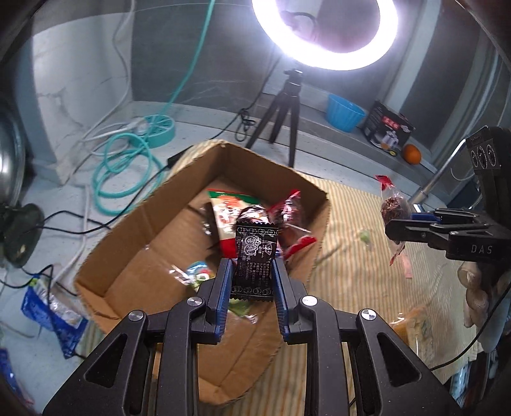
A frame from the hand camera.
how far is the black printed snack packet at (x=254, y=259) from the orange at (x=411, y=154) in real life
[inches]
About 24.8 in.
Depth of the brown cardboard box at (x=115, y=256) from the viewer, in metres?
About 0.158 m.
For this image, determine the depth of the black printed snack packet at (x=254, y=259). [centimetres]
About 12.1 cm.
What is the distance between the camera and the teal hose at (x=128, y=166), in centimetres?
About 32.5 cm.
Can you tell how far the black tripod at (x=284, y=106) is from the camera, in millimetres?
About 350 mm.
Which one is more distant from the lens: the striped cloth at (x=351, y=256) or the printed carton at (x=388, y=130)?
The printed carton.
